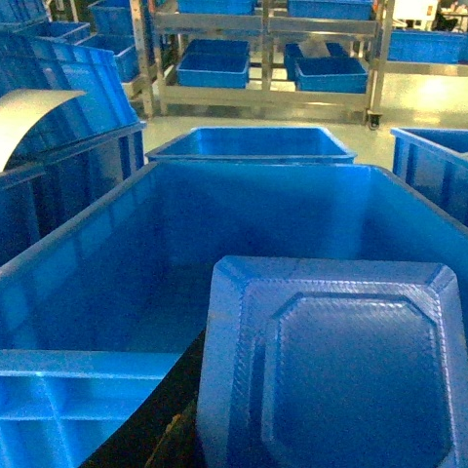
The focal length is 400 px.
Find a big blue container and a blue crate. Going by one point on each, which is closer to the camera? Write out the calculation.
Big blue container: pixel (58, 304), depth ≈ 26.6 cm
Blue crate: pixel (214, 143), depth ≈ 95.8 cm
Compare the depths: 26.6 < 95.8
Answer: big blue container
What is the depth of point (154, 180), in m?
0.50
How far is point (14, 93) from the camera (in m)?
0.50
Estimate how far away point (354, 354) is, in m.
0.06
